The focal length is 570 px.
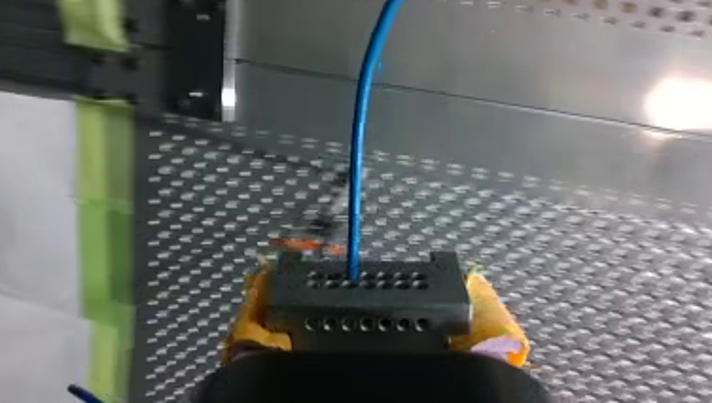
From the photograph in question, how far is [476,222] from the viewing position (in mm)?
466

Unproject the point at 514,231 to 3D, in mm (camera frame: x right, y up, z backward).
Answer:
(129, -25, -463)

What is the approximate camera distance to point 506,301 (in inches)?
18.92

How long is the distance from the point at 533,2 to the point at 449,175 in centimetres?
14.0

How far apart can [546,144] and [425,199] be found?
0.103m

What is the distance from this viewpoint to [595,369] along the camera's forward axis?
483mm

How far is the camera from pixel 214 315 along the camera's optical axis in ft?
1.730

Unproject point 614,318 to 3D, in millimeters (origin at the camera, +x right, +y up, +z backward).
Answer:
(213, -97, -469)

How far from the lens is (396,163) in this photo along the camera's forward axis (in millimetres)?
463

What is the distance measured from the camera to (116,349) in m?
0.555

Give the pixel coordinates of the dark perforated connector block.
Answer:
(368, 294)

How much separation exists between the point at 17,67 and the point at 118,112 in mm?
98

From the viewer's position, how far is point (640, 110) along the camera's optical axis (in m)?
0.424

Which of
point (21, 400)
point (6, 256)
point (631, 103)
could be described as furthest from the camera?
point (21, 400)

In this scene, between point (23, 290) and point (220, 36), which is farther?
point (23, 290)

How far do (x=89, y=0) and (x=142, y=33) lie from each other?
47mm

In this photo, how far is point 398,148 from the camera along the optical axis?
0.459 m

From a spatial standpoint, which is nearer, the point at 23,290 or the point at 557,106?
the point at 557,106
